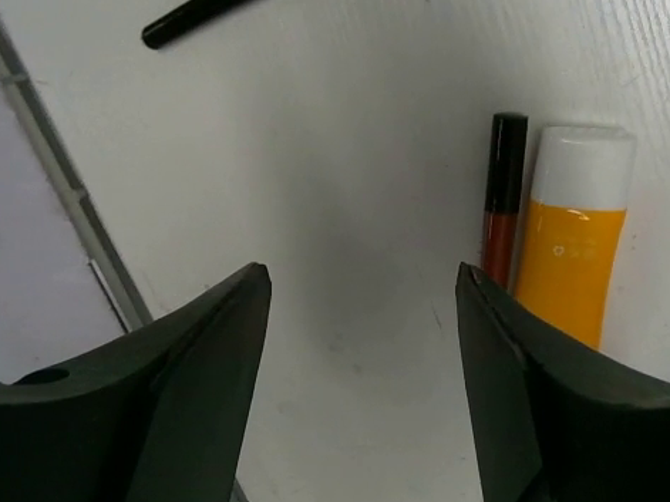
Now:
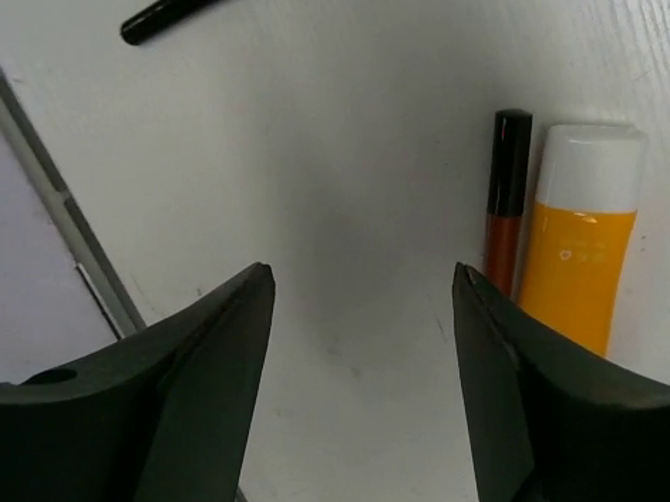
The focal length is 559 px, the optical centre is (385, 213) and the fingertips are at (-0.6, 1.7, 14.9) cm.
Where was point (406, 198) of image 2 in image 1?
[407, 198]
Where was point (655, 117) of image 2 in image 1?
[643, 120]
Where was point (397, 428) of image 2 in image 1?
[398, 427]
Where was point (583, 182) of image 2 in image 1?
[576, 181]
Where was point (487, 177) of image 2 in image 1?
[485, 177]
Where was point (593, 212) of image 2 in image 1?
[586, 210]
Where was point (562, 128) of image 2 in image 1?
[556, 130]
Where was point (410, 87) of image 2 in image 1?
[412, 91]
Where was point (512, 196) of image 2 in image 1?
[509, 195]
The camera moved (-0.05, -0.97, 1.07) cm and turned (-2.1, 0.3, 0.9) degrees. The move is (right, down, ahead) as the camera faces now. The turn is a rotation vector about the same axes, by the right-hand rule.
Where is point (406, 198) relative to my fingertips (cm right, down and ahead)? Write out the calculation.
In image 1: (407, 198)
Lens distortion: small
Without the rotation = (407, 198) rotated by (2.1, -0.3, -0.9) degrees = (404, 177)
Shift in y = 177 - 198 = -21 px
Pixels from centre = 177 - 213 = -36 px
Depth = (focal length * move down - pixels from centre * move ahead) / shift = (559 * (-0.97) - (-36) * 1.07) / (-21) = (-542.23 - (-38.52)) / (-21) = -503.71 / (-21) = 24.0 cm
Right of the camera = (x - centre x) * depth / focal length = (406 - 385) * 24.0 / 559 = 0.9 cm
Down from the camera = (y - centre y) * depth / focal length = (198 - 213) * 24.0 / 559 = -0.6 cm
From the fingertips = (right, down, depth) - fingertips = (0.9, -0.6, 24.0) - (-0.6, 1.7, 14.9) = (1.5, -2.3, 9.1) cm
Between the fingers? no
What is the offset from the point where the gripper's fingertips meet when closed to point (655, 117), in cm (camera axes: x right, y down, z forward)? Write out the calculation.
In image 1: (643, 120)
Lens distortion: small
Without the rotation = (643, 120) rotated by (2.1, -0.3, -0.9) degrees = (640, 95)
Shift in y = 95 - 117 = -22 px
Pixels from centre = 95 - 213 = -118 px
Depth = (focal length * move down - pixels from centre * move ahead) / shift = (559 * (-0.97) - (-118) * 1.07) / (-22) = (-542.23 - (-126.26)) / (-22) = -415.97 / (-22) = 18.9 cm
Right of the camera = (x - centre x) * depth / focal length = (655 - 385) * 18.9 / 559 = 9.1 cm
Down from the camera = (y - centre y) * depth / focal length = (117 - 213) * 18.9 / 559 = -3.2 cm
From the fingertips = (right, down, depth) - fingertips = (9.1, -3.2, 18.9) - (-0.6, 1.7, 14.9) = (9.7, -4.9, 4.0) cm
Between the fingers? no
